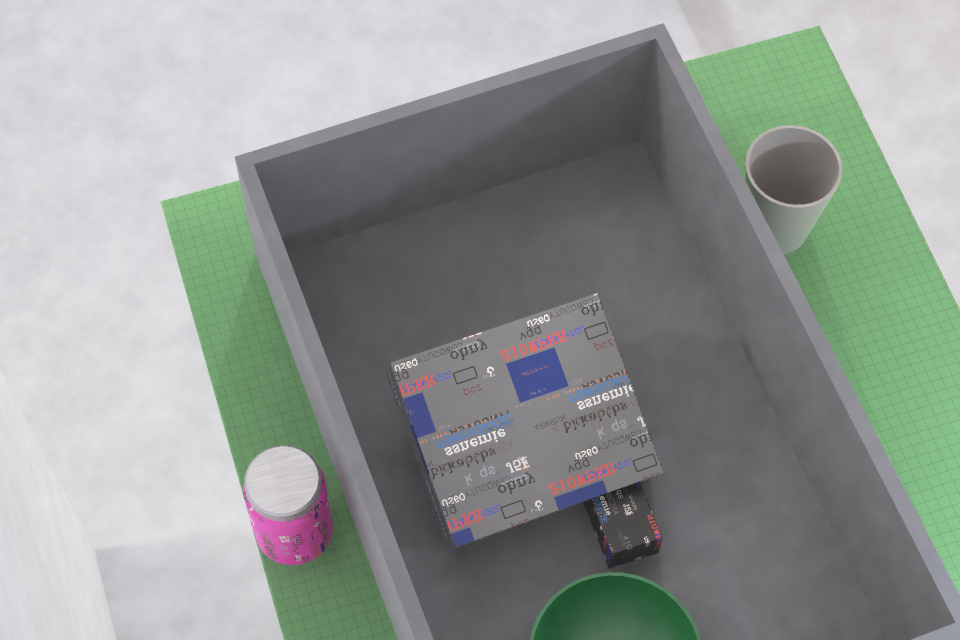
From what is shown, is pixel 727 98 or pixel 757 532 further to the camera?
pixel 727 98

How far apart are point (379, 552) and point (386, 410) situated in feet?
0.761

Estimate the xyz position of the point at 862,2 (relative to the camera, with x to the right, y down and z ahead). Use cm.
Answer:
(59.8, -49.6, 287.0)

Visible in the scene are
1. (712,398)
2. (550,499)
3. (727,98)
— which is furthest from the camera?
(727,98)

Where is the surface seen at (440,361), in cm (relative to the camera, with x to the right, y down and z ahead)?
(-3.4, 3.5, 155.9)

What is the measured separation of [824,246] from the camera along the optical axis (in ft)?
5.678

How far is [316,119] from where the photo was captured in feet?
9.070

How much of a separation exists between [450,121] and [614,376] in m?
0.270

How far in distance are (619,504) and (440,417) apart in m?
0.171

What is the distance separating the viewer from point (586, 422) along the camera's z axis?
1565 mm

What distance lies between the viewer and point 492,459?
1.550 m

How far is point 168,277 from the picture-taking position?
2641 mm

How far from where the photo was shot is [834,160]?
5.422ft

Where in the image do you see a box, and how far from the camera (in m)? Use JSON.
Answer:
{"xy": [522, 421], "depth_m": 1.558}

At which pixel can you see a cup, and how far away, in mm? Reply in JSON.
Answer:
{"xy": [792, 179], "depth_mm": 1719}

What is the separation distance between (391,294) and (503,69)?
1170 mm

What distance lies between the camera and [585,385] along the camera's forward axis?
1570 millimetres

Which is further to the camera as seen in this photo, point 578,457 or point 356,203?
point 356,203

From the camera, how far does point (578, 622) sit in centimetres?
155.1
